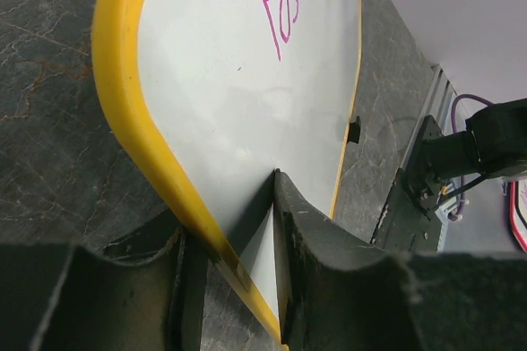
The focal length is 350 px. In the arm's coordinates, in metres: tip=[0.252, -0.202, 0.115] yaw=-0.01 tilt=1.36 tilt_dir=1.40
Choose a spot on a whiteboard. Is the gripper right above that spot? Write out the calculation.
Whiteboard: at (249, 29)
Going straight down, the gripper lands at: (240, 182)
Gap right in the image ≈ -0.031 m, after correcting for the viewing angle (in raw pixels, the point is right of the landing spot)
Gap up in the image ≈ 0.032 m
Image right, in the arm's axes = (cos(yaw), sin(yaw)) = (cos(-0.01), sin(-0.01)) = (1.000, -0.010)
Image up, in the arm's axes = (-sin(yaw), cos(yaw)) = (0.010, 1.000)
Move = gap right · image right + gap up · image up = -0.031 · (1.000, -0.010) + 0.032 · (0.010, 1.000) = (-0.031, 0.032) m
Target = tip + move = (0.252, -0.202) + (-0.031, 0.032) = (0.221, -0.170) m
Length of the move = √((-0.031)² + 0.032²) = 0.045 m
Lined up (within 0.02 m)? 0.045 ≥ 0.02, so no
